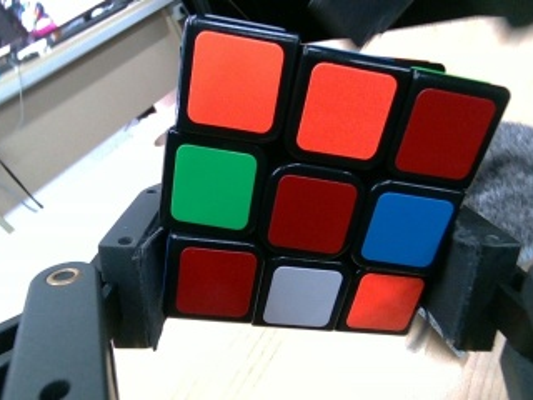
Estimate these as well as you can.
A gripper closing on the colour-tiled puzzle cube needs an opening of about six centimetres.
